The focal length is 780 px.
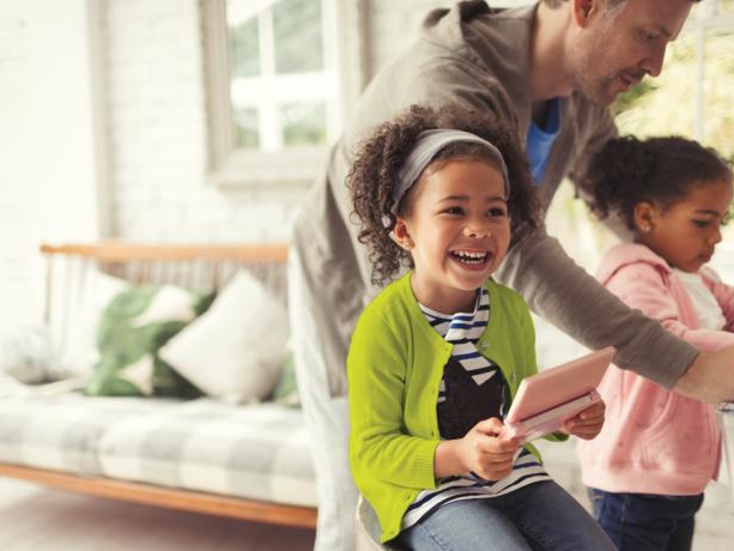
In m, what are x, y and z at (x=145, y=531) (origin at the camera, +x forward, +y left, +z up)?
(2.80, 0.80, -0.92)

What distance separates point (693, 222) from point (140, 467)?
1.88m

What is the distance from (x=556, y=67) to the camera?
139 centimetres

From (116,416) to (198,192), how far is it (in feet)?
3.81

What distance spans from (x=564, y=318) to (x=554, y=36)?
20.5 inches

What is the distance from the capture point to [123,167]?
3604 mm

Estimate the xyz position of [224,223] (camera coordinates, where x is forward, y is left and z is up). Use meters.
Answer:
(3.43, 0.63, 0.23)

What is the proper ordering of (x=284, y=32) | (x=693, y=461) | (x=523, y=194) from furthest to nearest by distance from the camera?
(x=284, y=32), (x=693, y=461), (x=523, y=194)

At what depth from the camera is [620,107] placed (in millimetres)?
2549

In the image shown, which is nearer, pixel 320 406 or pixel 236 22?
pixel 320 406

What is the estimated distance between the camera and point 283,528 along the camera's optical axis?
2.84m

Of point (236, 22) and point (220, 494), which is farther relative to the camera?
point (236, 22)

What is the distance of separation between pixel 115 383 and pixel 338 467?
1812 millimetres

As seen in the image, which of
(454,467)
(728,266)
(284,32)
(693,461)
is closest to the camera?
(454,467)

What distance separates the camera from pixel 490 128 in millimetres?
1071

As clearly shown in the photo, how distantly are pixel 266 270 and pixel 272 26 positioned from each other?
1003 mm

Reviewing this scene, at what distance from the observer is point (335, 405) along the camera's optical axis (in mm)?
1445

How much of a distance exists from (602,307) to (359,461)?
428 millimetres

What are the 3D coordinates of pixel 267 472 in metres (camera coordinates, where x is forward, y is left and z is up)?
(2.36, 0.30, -0.60)

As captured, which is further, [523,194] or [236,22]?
[236,22]

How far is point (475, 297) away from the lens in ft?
3.43

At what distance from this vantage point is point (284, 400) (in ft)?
9.09

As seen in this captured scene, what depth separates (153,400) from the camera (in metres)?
2.95
